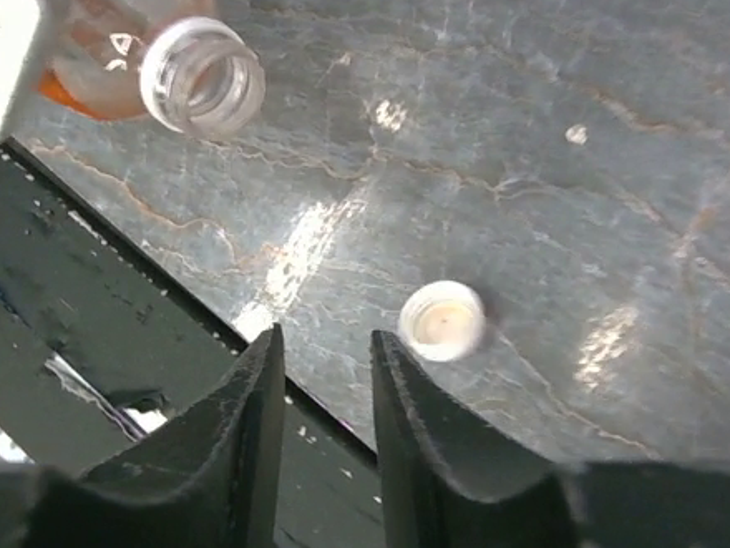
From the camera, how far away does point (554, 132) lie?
0.248 metres

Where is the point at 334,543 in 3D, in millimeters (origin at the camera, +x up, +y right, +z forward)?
(-115, -13, 280)

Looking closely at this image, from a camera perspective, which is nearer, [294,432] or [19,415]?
[294,432]

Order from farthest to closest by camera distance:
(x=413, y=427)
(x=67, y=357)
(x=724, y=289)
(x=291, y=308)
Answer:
(x=67, y=357), (x=291, y=308), (x=724, y=289), (x=413, y=427)

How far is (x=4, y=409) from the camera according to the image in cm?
32.2

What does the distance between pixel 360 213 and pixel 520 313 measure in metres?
0.075

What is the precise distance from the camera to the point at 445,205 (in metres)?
0.261

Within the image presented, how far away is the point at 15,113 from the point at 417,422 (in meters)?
0.125

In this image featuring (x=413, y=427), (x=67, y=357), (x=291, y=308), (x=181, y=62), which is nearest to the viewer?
(x=413, y=427)

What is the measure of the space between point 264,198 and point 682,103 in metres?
0.168

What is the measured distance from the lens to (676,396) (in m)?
0.242

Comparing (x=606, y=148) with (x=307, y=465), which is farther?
(x=307, y=465)

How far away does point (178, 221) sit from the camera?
0.294 meters

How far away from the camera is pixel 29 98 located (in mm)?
156

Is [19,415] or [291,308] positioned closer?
[291,308]

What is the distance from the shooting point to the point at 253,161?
0.282 m

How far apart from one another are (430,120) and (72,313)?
19.4cm

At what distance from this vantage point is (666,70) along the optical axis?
23.7cm

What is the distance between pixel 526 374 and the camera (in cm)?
25.6

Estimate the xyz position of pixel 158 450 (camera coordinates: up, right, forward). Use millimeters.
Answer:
(-22, -26, 80)

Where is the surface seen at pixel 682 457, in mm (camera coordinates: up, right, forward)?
(-67, 116, 243)

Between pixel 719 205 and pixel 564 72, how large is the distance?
7.3 cm

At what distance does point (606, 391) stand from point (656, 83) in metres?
0.115
